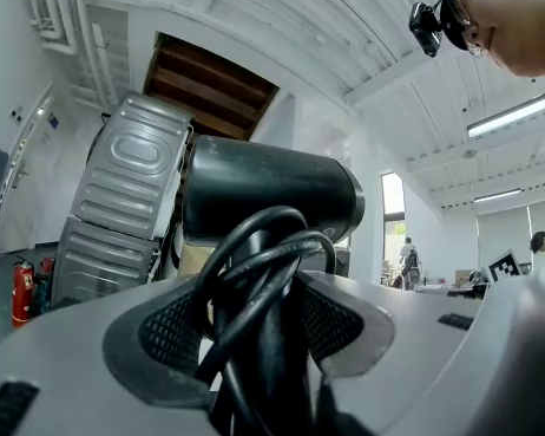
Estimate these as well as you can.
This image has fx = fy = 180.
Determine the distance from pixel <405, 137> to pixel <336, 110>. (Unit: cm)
143.2 centimetres.
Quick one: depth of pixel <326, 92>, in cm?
144.1 centimetres.
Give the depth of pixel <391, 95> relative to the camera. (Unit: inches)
62.2 inches.
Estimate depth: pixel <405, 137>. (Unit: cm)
221.4 centimetres.
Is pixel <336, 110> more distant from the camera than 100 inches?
No.
